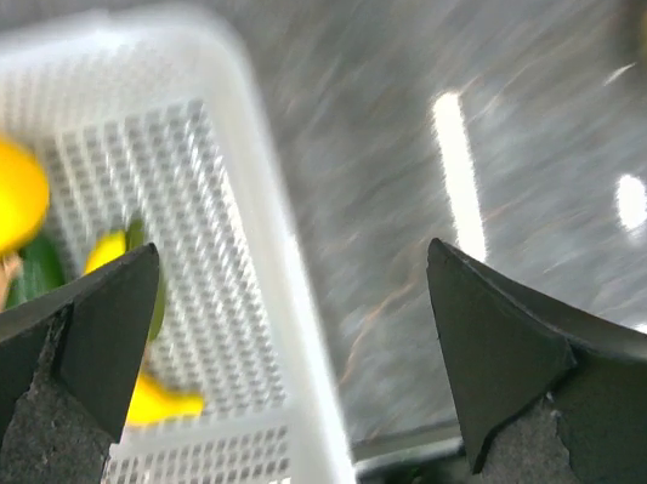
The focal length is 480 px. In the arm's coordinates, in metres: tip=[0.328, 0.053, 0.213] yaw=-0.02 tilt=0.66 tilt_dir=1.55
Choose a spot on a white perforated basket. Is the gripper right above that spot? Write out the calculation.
White perforated basket: at (137, 110)
Going straight down, the gripper lands at: (294, 161)
Offset right in the image ≈ -0.107 m
Offset up in the image ≈ 0.037 m
Image right, in the arm's axes = (cos(yaw), sin(yaw)) = (cos(-0.02), sin(-0.02)) = (1.000, -0.020)
Image up, in the arm's axes = (-sin(yaw), cos(yaw)) = (0.020, 1.000)
Move = offset right × image right + offset up × image up = -0.107 × (1.000, -0.020) + 0.037 × (0.020, 1.000) = (-0.106, 0.039) m
Target = tip + move = (0.328, 0.053) + (-0.106, 0.039) = (0.222, 0.092) m
Distance to move = √((-0.106)² + 0.039²) = 0.113 m
Lined up (within 0.02 m)? 0.113 ≥ 0.02, so no
